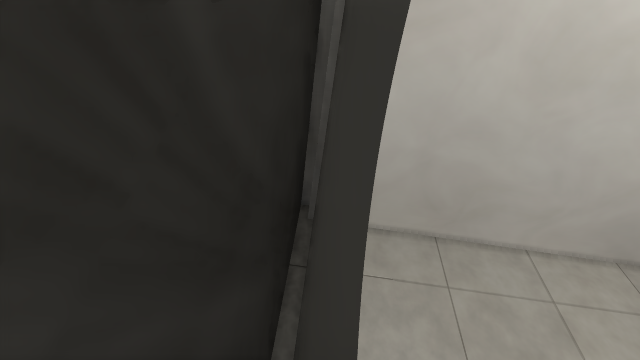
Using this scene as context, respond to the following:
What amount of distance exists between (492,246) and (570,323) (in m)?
0.44

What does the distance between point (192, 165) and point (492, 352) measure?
56.90 inches

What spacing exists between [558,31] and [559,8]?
7.0 cm

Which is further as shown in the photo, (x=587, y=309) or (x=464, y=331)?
(x=587, y=309)

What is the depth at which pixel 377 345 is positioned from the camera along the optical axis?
3.797 ft

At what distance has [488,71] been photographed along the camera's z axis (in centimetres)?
103.8

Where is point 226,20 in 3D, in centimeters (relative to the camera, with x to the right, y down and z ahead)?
(-6.3, -10.7, 20.0)

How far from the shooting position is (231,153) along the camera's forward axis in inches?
9.96

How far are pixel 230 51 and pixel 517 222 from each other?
1686 millimetres

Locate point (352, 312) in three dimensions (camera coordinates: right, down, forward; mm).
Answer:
(2, 9, 21)

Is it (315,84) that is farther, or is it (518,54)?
(315,84)

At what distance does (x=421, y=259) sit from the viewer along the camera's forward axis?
149.2 centimetres

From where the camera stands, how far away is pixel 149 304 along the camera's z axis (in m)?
0.15

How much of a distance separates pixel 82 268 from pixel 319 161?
1261 mm

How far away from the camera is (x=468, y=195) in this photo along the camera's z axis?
1.41 m

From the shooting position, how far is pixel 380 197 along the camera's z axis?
146.5 cm

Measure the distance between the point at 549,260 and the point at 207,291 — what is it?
1906 millimetres

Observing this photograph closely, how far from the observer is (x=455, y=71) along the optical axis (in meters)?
1.05

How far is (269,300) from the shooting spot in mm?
732

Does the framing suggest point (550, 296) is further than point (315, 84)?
Yes

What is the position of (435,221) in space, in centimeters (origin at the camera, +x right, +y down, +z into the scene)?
(59.9, 21.5, 153.9)

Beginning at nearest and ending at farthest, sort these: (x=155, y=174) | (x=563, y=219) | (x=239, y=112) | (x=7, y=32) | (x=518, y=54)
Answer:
(x=7, y=32), (x=155, y=174), (x=239, y=112), (x=518, y=54), (x=563, y=219)

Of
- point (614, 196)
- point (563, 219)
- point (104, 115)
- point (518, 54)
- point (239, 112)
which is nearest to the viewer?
point (104, 115)
